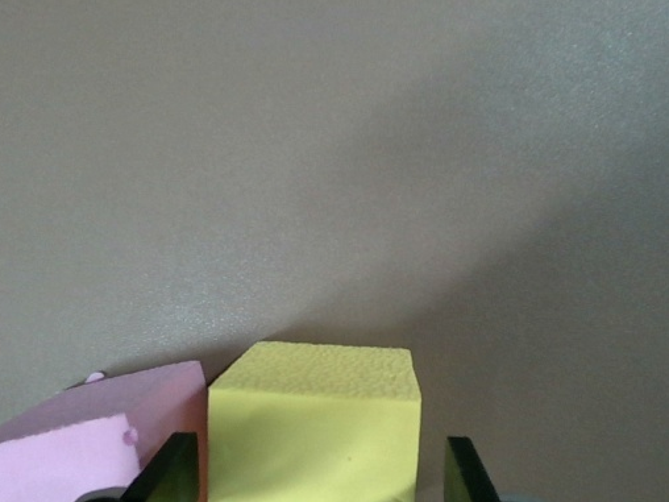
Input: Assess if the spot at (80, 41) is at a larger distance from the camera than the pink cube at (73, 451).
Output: Yes
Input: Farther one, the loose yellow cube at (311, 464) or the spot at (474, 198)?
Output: The spot at (474, 198)
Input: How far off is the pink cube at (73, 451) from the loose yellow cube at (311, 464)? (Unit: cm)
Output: 7.0 centimeters
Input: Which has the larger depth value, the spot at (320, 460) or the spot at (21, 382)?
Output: The spot at (21, 382)
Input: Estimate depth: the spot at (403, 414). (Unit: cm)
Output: 13.8 centimeters
